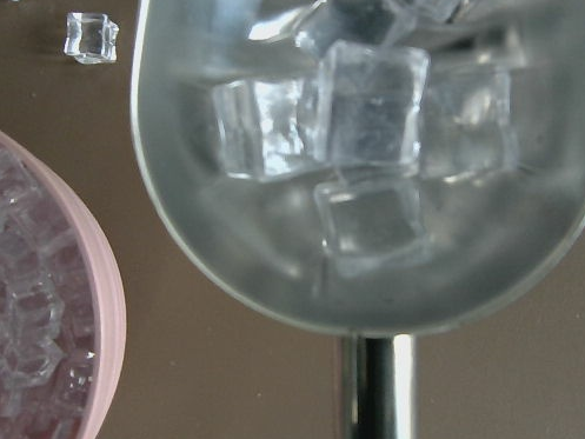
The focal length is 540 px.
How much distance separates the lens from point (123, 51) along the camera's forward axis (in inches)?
12.63

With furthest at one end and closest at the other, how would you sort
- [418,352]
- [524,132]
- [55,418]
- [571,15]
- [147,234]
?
[147,234]
[418,352]
[55,418]
[571,15]
[524,132]

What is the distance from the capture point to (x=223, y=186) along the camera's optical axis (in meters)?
0.133

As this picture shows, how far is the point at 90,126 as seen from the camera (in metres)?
0.320

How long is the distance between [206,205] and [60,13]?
25.9 cm

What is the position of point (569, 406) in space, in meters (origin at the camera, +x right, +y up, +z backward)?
(0.144, -0.097, -0.280)

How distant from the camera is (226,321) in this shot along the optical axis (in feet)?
0.993

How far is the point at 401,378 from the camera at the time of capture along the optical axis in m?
0.100

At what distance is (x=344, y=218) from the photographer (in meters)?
0.129

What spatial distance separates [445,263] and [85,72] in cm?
27.1

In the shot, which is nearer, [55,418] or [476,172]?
[476,172]

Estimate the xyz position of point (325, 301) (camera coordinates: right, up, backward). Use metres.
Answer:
(0.007, -0.018, -0.117)

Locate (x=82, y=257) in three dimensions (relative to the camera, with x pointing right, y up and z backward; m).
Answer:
(-0.080, -0.014, -0.215)

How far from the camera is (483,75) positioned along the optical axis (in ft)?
0.453

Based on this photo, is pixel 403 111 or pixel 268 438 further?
pixel 268 438

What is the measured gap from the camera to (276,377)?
0.298 m

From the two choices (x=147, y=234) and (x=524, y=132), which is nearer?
(x=524, y=132)

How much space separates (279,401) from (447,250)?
0.198m

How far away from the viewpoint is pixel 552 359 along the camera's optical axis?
283 mm

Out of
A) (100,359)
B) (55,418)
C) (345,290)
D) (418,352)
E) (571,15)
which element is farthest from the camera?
(418,352)

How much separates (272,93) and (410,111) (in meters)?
0.035

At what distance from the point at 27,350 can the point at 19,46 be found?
18.0 centimetres

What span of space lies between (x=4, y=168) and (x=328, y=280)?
17.6cm
